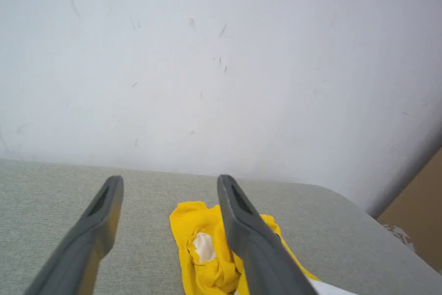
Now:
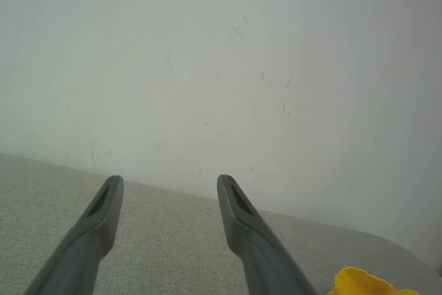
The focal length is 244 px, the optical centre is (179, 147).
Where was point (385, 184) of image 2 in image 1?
[323, 135]
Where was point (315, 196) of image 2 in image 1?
[258, 153]
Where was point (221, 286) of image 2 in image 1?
[144, 285]
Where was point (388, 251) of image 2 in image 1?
[325, 202]
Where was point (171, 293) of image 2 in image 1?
out of view
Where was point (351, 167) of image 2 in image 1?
[291, 122]
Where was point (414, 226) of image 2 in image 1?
[349, 172]
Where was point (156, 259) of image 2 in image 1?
hidden
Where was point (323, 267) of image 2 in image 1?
hidden
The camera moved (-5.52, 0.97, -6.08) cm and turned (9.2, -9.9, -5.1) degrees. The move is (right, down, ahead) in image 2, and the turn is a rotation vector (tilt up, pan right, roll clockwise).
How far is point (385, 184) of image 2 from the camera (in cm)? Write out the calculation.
Same point in image 1: (323, 135)
Lens distortion: too large to triangulate
Depth ≈ 66.6 cm
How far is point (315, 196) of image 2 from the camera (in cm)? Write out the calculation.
Same point in image 1: (258, 153)
Lens distortion: small
With the camera's turn undone = (258, 153) rotated by (-9.2, 9.9, 5.1) degrees = (307, 205)
Parallax in y = 205 - 196 = 9 px, too small to triangulate
Depth ≈ 66.8 cm
